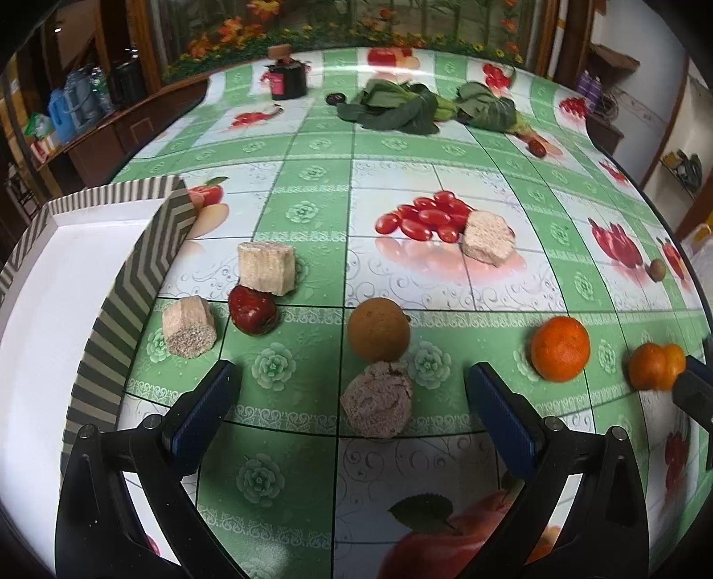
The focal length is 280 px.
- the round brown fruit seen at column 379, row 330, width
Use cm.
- roughly 2.6 centimeters
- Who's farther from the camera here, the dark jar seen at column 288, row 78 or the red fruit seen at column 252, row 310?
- the dark jar
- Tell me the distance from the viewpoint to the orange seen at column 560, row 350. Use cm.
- roughly 9.6 centimeters
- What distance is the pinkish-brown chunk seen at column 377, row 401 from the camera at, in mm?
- roughly 94 millimeters
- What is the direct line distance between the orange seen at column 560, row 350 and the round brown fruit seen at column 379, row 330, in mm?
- roughly 85 millimeters
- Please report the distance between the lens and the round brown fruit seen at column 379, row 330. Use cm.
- roughly 10.4 centimeters
